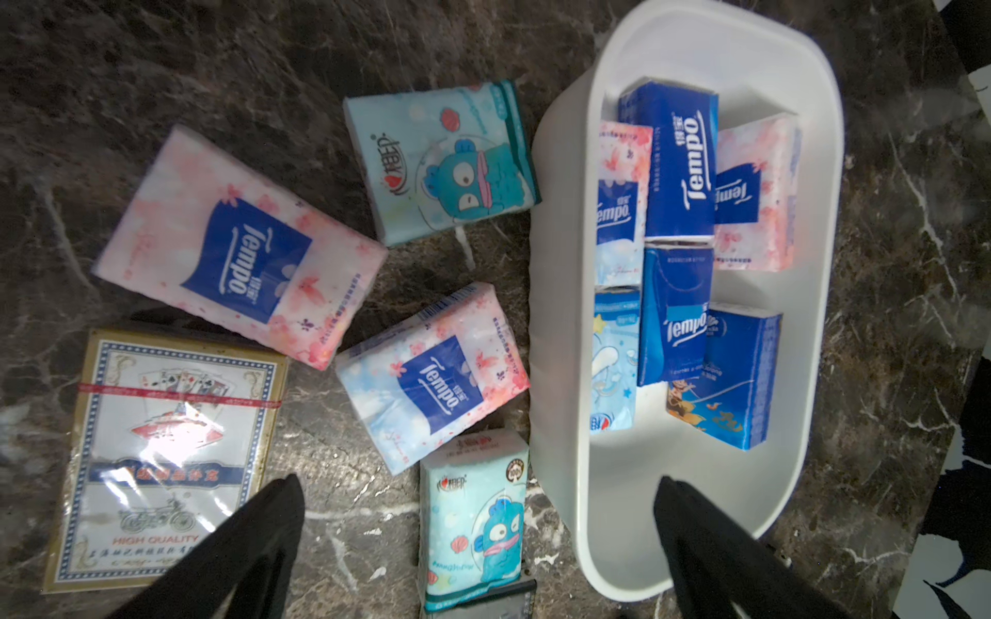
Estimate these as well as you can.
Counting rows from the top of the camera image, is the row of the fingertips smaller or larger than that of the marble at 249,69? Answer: larger
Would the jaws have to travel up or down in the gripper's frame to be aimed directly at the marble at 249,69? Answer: up
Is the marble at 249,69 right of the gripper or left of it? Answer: left
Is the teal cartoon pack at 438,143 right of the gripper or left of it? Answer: left
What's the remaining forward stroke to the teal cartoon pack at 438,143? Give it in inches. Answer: 3.4
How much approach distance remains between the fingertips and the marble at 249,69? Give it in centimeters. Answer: 9.6
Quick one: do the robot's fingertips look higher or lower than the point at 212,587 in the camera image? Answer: higher
